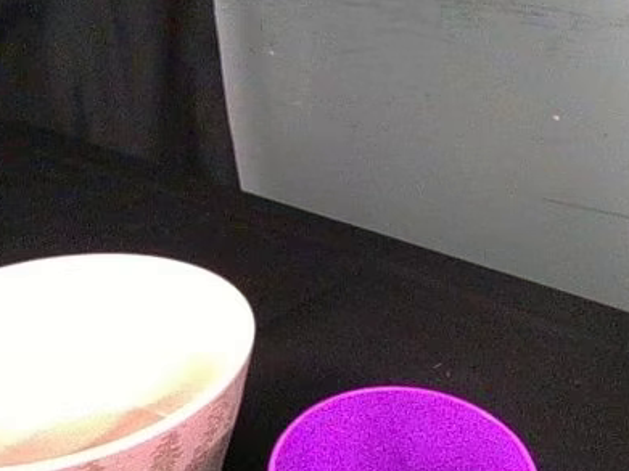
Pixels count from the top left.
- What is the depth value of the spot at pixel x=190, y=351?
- 26.3 centimetres
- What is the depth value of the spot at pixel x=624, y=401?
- 29.8 centimetres
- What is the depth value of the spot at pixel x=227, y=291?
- 24.9 centimetres
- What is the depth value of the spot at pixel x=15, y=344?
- 26.1 centimetres
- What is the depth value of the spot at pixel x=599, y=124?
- 63.6 centimetres
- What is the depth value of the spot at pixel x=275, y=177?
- 96.1 centimetres
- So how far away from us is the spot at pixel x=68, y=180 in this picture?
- 60.2 centimetres
